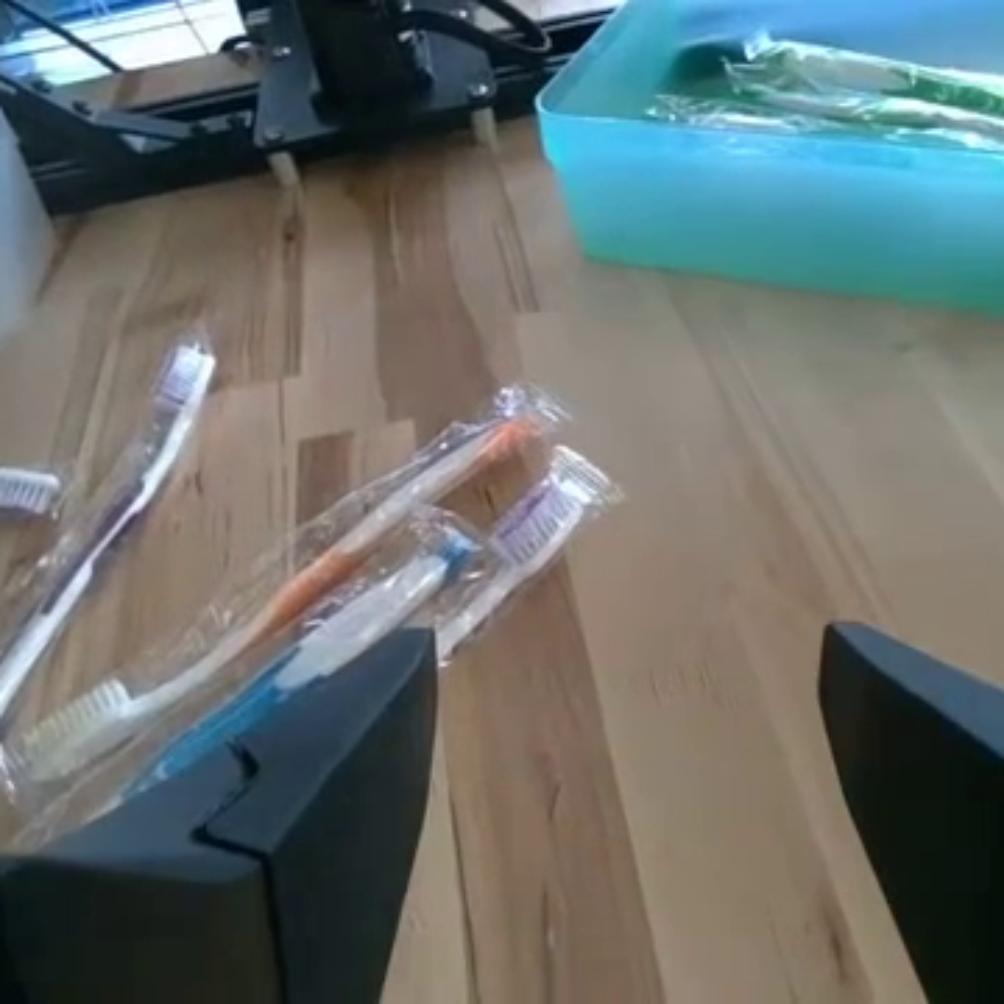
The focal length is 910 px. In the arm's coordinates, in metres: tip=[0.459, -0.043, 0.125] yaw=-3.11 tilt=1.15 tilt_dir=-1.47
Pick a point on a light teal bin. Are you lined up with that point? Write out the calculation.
Light teal bin: pixel (932, 168)
Going straight down, the gripper lands at: (702, 990)
Error right in the image ≈ 0.104 m
Error up in the image ≈ 0.225 m
Image right, in the arm's axes = (cos(yaw), sin(yaw)) = (cos(-3.11), sin(-3.11)) = (-1.000, -0.032)
Image up, in the arm's axes = (-sin(yaw), cos(yaw)) = (0.032, -1.000)
Move = error right · image right + error up · image up = 0.104 · (-1.000, -0.032) + 0.225 · (0.032, -1.000) = (-0.097, -0.228) m
New position = tip + move = (0.459, -0.043) + (-0.097, -0.228) = (0.362, -0.271) m
Length of the move = √((-0.097)² + (-0.228)²) = 0.248 m
Lined up (within 0.02 m)? 0.248 ≥ 0.02, so no
